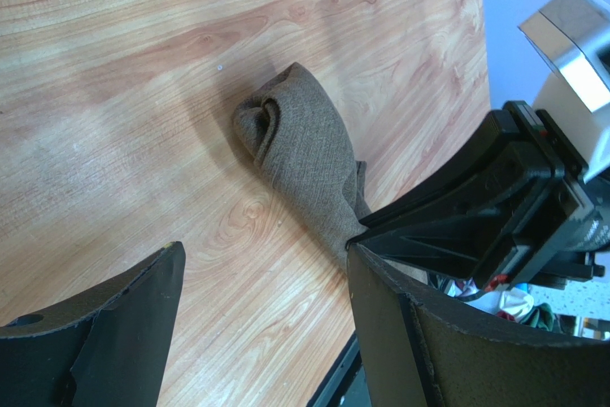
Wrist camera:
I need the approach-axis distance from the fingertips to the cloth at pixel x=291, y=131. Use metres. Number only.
0.090
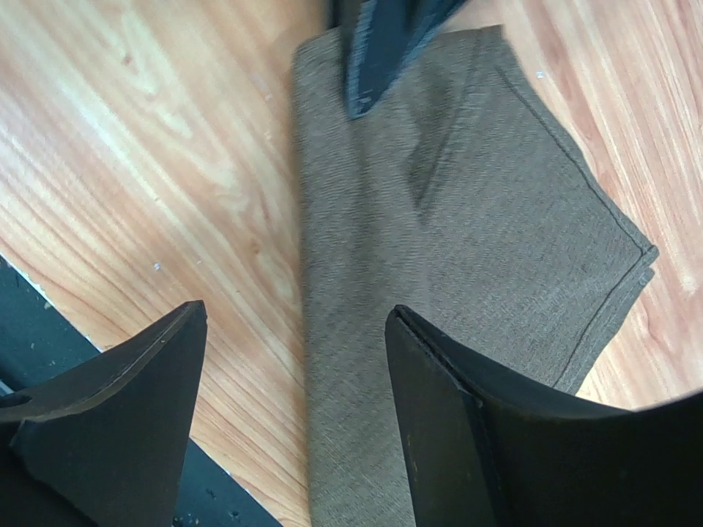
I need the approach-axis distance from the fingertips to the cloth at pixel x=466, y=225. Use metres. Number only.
0.088
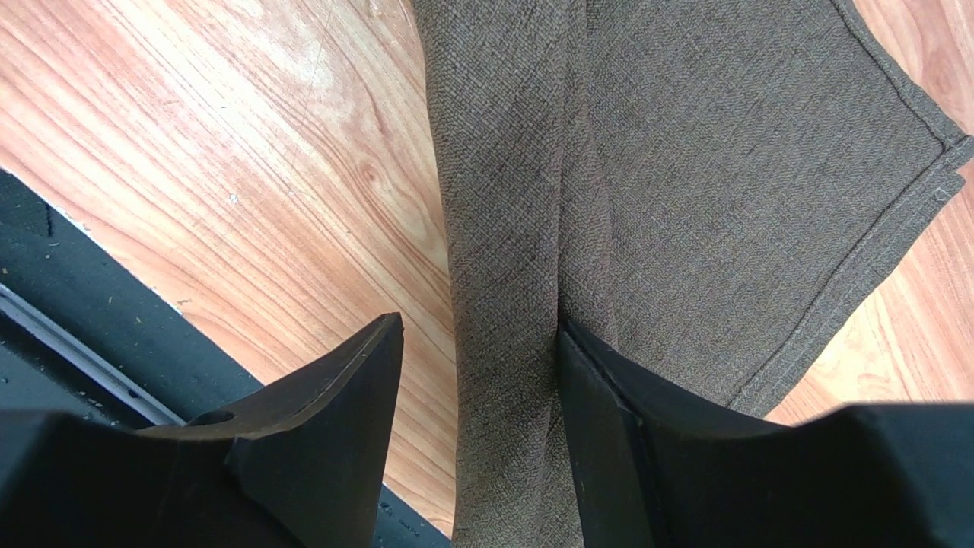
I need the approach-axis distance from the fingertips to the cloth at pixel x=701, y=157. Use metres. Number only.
0.062
